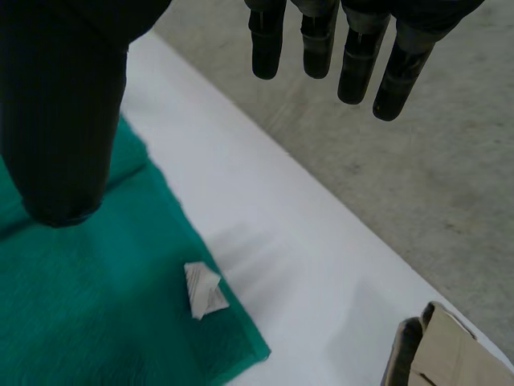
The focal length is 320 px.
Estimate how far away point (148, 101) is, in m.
0.495
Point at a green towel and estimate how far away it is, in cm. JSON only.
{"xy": [97, 313], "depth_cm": 21.2}
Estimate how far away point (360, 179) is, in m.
0.647
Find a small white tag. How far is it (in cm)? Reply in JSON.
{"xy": [207, 299], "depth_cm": 27.1}
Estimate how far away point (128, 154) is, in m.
0.351
